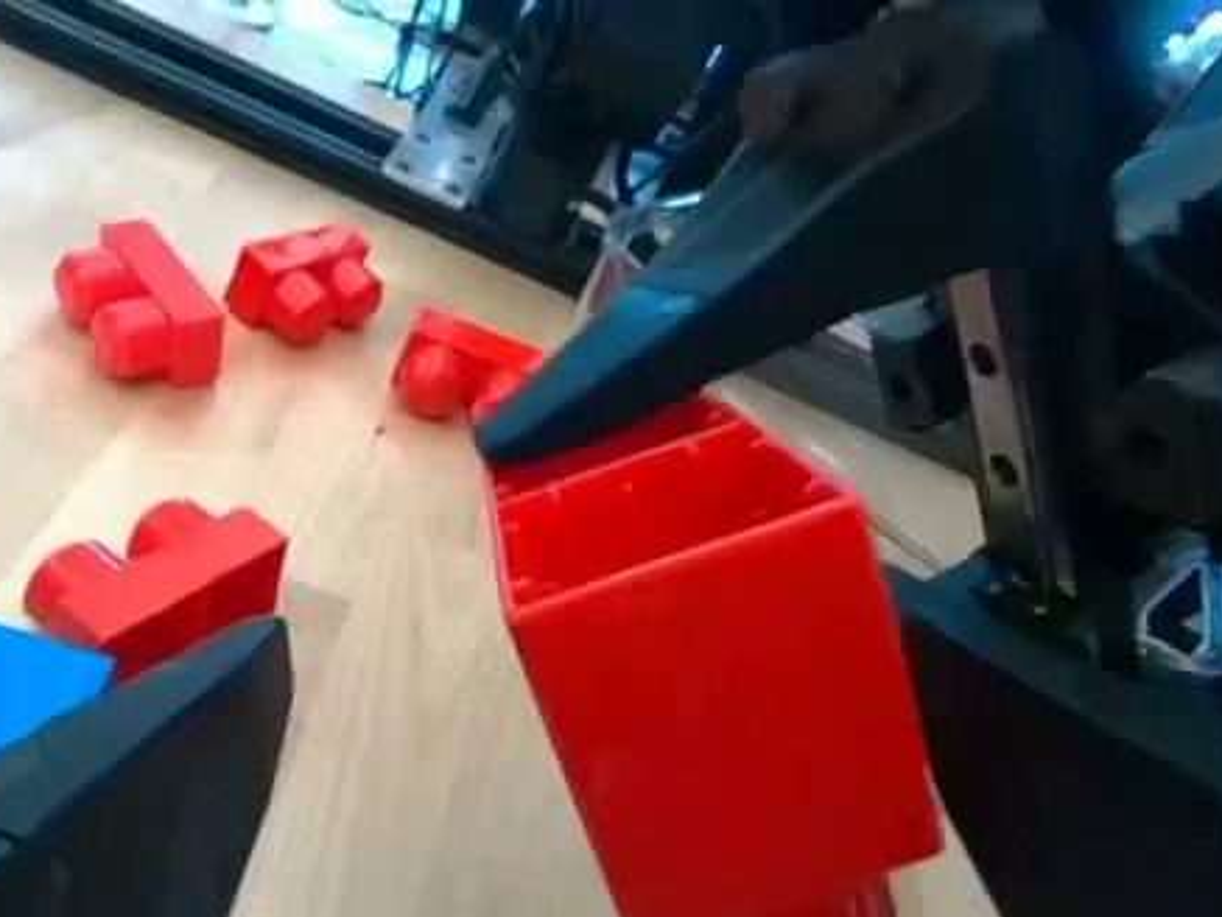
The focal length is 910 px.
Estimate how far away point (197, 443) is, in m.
0.326
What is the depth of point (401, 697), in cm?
28.2
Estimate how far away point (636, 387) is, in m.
0.119
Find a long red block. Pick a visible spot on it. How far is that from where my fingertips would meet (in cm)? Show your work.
Where the fingertips would meet: at (589, 671), depth ≈ 11.0 cm
Long red block: at (700, 616), depth ≈ 7.9 cm
Forward = object depth − fingertip depth = 7.9 − 11.0 = -3.1 cm
Right of the fingertips ≈ 0.7 cm
Down from the fingertips ≈ -1.0 cm
Straight-line distance = √(forward² + right² + down²) = √((-3.1)² + 0.7² + (-1.0)²) = 3.3 cm
